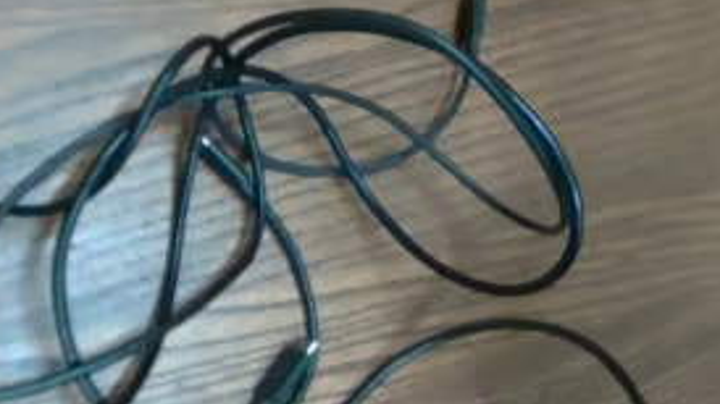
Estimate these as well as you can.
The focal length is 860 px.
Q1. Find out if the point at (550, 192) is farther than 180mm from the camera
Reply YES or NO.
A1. YES

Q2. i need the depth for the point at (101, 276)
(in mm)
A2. 323

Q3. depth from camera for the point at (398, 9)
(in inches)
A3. 16.2

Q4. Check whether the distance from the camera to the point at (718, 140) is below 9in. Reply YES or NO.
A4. NO

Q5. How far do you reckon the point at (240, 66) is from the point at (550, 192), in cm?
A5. 17.5

